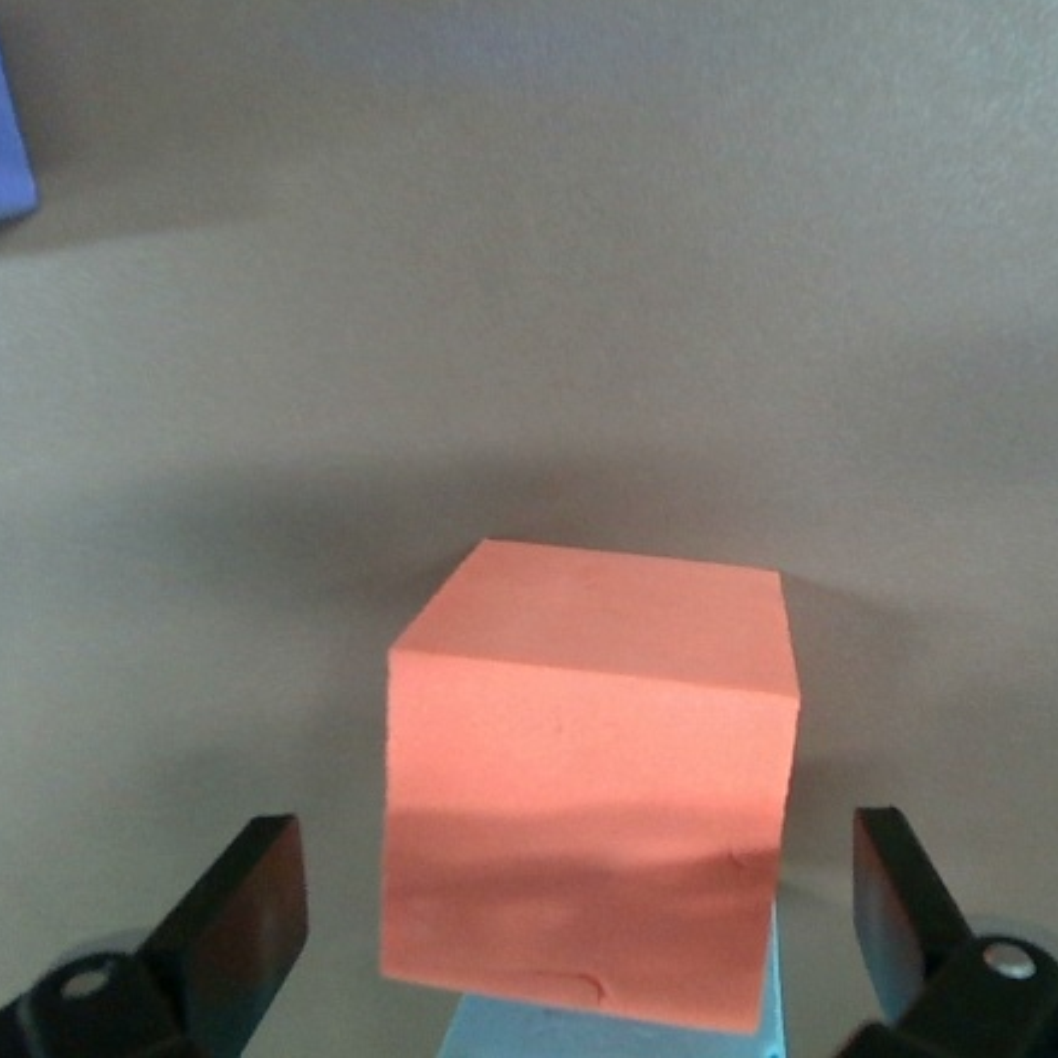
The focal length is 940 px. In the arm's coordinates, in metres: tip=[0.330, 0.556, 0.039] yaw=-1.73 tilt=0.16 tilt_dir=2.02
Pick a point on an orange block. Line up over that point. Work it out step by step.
Orange block: at (594, 782)
Going straight down, the gripper lands at: (583, 822)
Error right in the picture ~ 0.008 m
Error up in the picture ~ 0.026 m
Picture right, in the arm's axes = (cos(yaw), sin(yaw)) = (cos(-1.73), sin(-1.73)) = (-0.159, -0.987)
Picture up, in the arm's axes = (-sin(yaw), cos(yaw)) = (0.987, -0.159)
Move = error right * picture right + error up * picture up = 0.008 * (-0.159, -0.987) + 0.026 * (0.987, -0.159) = (0.024, -0.012) m
Goal = tip + move = (0.330, 0.556) + (0.024, -0.012) = (0.354, 0.544) m
Length of the move = sqrt(0.024**2 + (-0.012)**2) = 0.027 m
Already lined up (within 0.02 m)? 0.027 >= 0.02, so no
